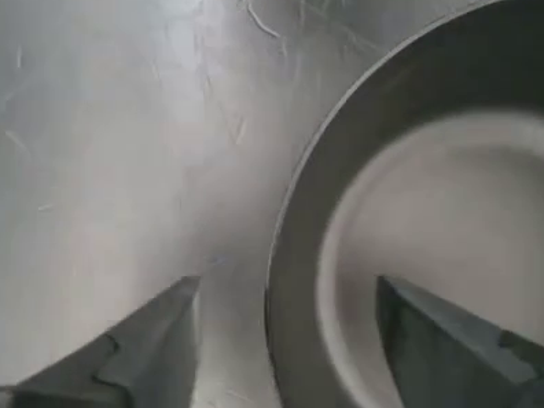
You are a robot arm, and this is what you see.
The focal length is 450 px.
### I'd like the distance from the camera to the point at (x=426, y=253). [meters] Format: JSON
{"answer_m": 0.167}

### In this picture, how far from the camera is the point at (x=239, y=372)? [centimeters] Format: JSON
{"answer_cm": 20.5}

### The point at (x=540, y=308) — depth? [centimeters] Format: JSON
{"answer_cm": 16.4}

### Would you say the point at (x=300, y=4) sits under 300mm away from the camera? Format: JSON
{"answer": true}

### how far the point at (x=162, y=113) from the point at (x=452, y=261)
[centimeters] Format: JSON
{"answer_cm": 14.2}

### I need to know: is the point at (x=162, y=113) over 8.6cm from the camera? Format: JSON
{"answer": true}

